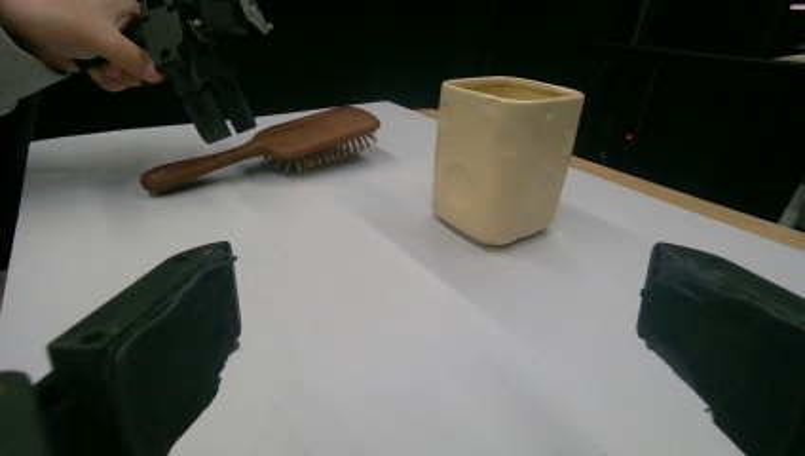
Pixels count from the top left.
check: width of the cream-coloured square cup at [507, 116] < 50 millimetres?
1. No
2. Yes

1. No

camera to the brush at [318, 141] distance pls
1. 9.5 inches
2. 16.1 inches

2. 16.1 inches

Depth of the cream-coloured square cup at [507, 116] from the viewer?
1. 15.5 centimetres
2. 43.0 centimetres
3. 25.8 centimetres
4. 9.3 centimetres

3. 25.8 centimetres

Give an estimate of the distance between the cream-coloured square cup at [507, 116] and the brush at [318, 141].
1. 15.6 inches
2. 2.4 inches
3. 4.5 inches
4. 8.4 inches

4. 8.4 inches

